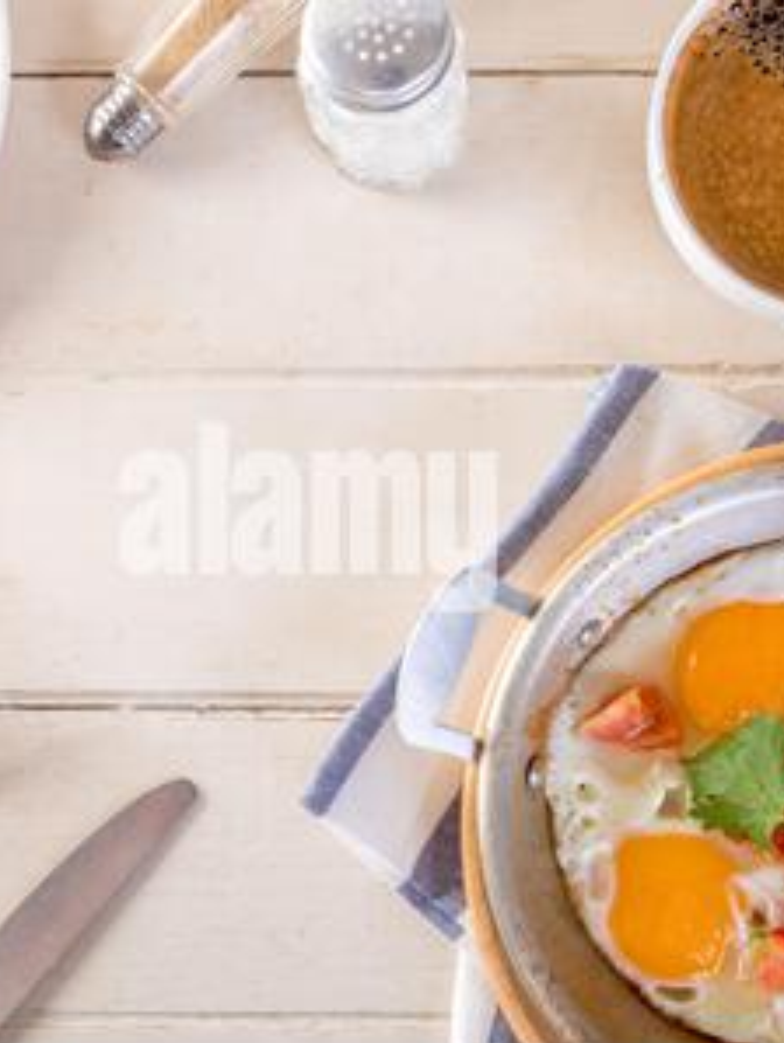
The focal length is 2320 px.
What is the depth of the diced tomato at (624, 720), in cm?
57.2
